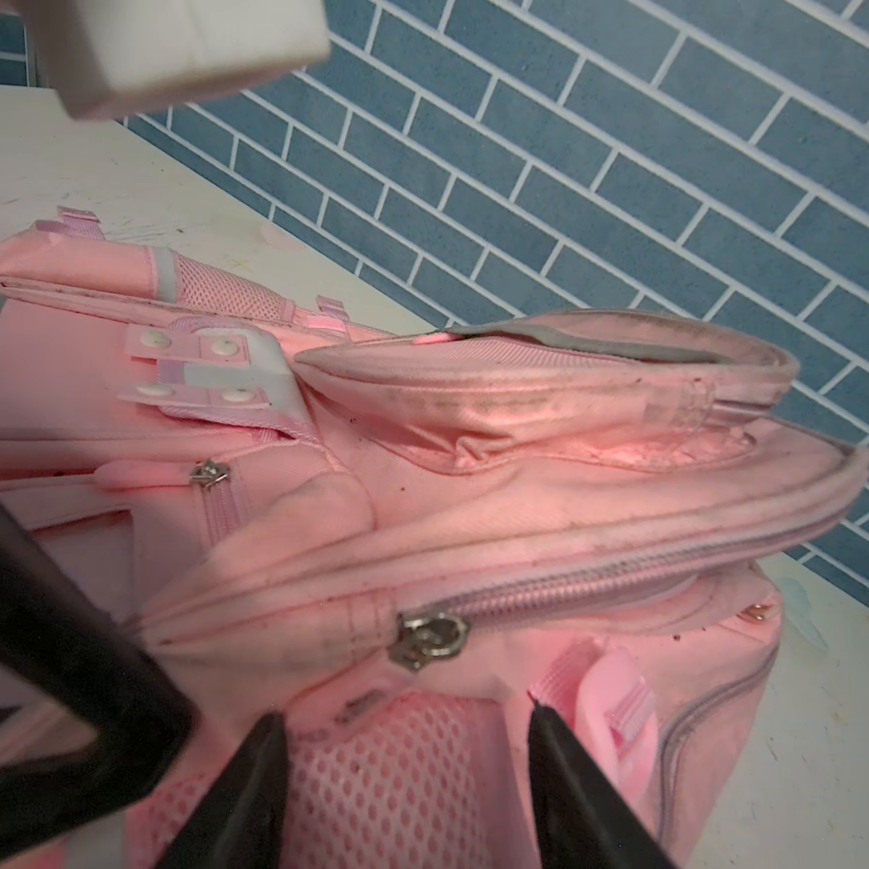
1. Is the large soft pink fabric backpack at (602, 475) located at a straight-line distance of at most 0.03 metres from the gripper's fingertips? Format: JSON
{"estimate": false}
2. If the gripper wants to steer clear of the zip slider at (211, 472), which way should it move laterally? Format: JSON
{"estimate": "right"}
